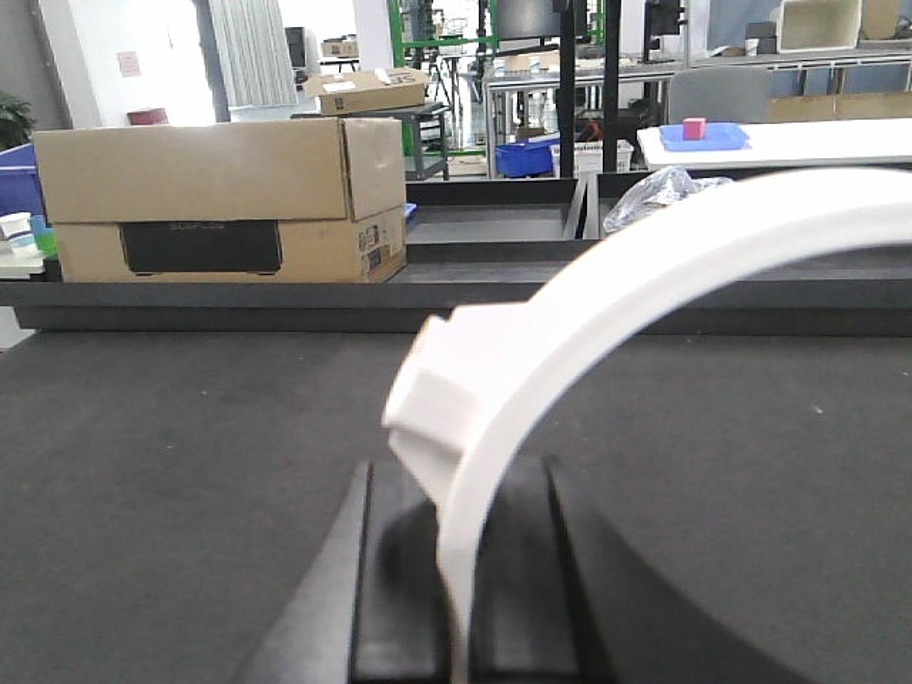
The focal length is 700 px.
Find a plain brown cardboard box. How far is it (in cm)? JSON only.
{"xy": [321, 177], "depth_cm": 93.0}
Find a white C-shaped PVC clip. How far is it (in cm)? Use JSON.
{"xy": [482, 374], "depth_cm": 8.6}
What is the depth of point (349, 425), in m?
0.772
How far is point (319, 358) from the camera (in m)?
0.926
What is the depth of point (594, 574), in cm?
8.0
